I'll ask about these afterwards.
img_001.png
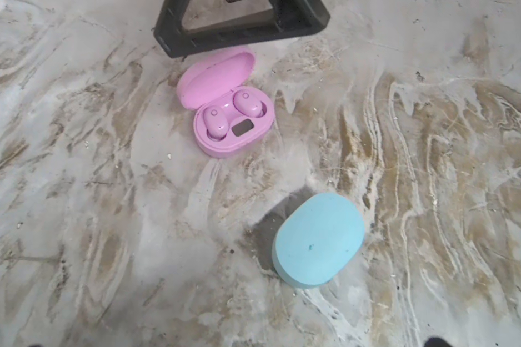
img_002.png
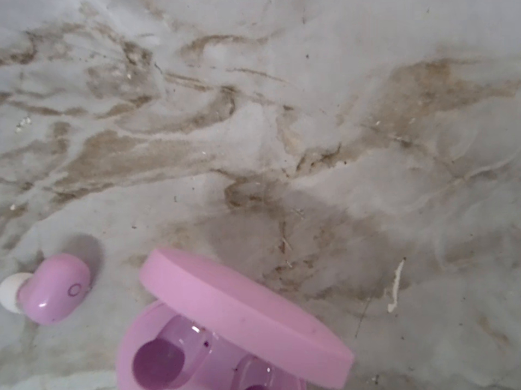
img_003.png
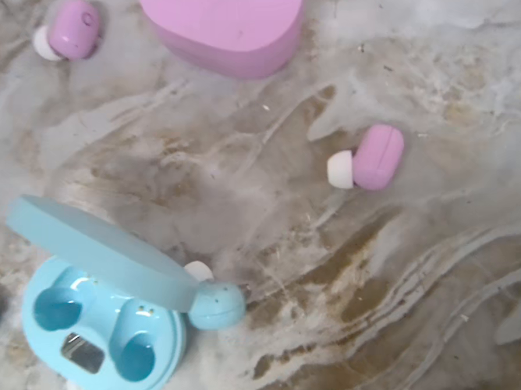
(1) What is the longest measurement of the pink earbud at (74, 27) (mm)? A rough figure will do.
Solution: 27mm.
